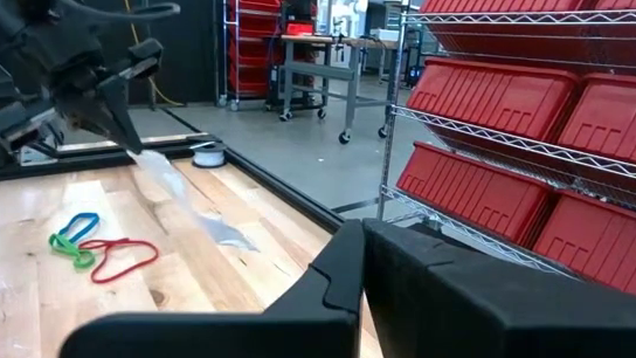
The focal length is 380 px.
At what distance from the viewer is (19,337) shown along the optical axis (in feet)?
1.018

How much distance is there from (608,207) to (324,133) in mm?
3255

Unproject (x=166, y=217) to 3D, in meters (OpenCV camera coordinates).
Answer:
(-0.207, 0.052, 0.521)

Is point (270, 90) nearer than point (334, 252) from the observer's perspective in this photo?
No

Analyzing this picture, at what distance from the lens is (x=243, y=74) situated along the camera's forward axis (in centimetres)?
491.7

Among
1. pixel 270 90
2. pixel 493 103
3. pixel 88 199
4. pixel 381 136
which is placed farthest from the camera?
pixel 270 90

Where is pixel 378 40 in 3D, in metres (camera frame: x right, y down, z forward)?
(0.584, -1.341, 3.614)

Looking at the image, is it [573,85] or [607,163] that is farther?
[573,85]

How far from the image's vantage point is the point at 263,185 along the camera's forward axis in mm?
649

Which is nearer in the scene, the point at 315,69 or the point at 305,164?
the point at 305,164

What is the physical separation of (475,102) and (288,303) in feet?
4.272

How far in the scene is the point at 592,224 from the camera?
1.024 meters

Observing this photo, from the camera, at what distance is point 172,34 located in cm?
444.0

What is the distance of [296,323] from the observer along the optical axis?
0.035 meters

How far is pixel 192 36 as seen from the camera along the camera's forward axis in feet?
14.950

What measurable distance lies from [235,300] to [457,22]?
114.4cm

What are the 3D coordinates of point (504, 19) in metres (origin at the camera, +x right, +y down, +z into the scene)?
(0.529, -0.453, 1.047)

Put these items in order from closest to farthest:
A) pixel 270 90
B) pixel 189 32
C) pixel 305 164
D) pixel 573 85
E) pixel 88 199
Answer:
pixel 88 199
pixel 573 85
pixel 305 164
pixel 189 32
pixel 270 90

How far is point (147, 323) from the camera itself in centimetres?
3.5

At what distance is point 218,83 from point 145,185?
4.562m

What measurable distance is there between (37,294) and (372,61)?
200.27 inches

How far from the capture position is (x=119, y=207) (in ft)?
1.771

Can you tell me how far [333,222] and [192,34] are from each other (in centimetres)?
468.7
